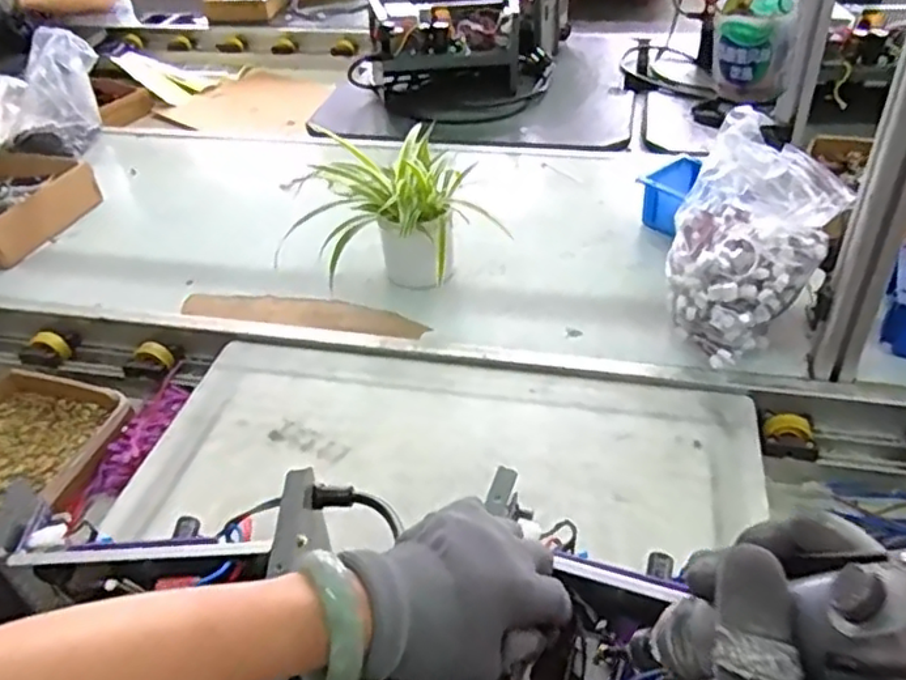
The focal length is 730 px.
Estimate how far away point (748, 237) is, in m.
0.716
